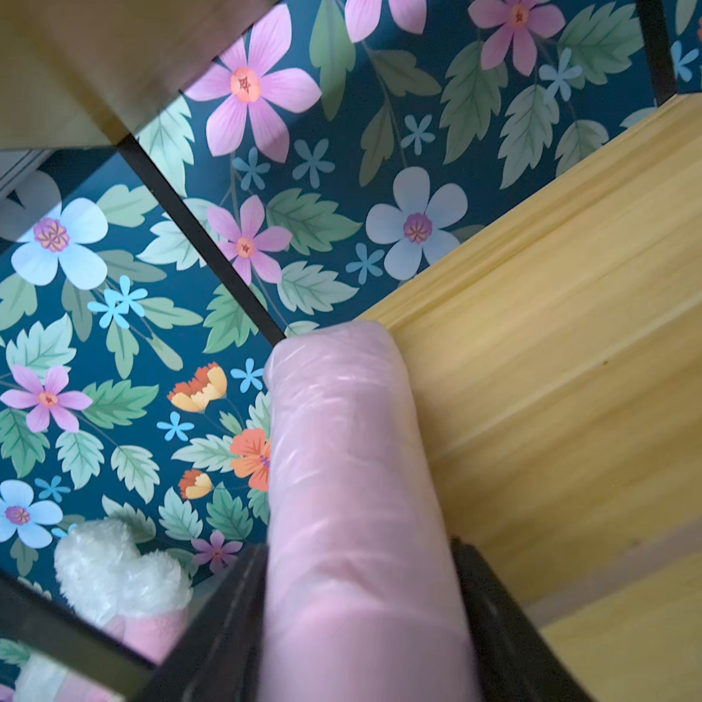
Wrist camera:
[INFO] the pink roll at pixel [365, 637] depth: 6.5 centimetres
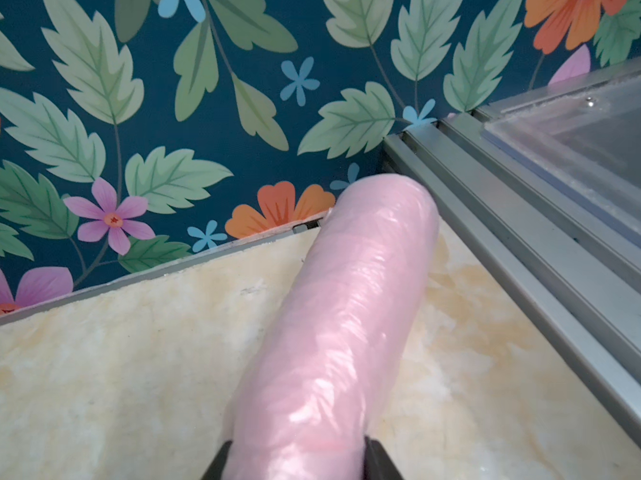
[INFO] the pink roll depth: 12.3 centimetres
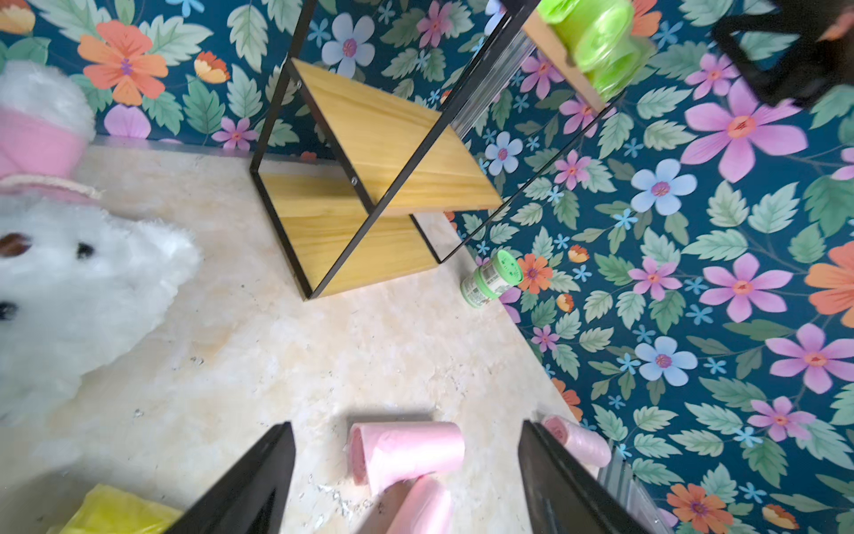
[INFO] the lime green roll at pixel [594, 26] depth: 22.5 centimetres
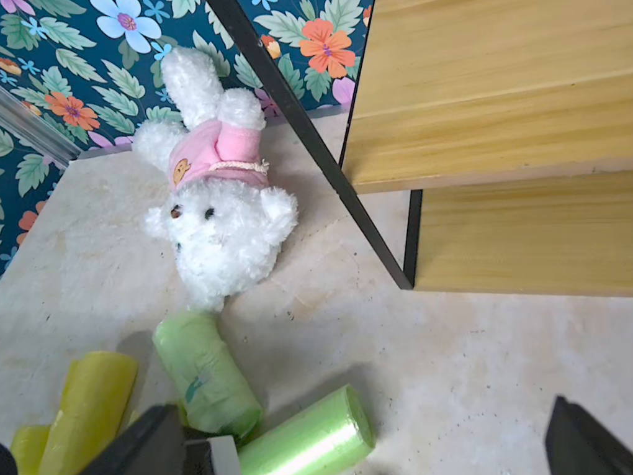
[INFO] the green roll at pixel [323, 440] depth: 30.4 centimetres
